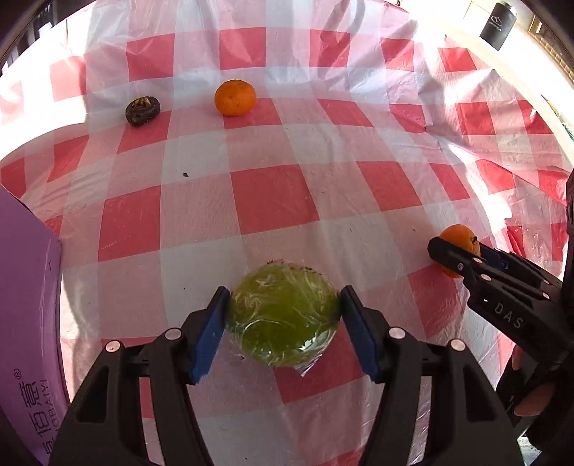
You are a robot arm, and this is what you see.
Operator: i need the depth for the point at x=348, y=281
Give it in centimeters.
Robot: 14.2 cm
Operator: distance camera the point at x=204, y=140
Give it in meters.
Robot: 0.176 m
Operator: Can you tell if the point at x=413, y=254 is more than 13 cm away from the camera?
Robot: yep
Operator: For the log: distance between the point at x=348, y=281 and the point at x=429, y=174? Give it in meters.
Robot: 0.173 m
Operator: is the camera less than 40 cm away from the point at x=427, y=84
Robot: yep
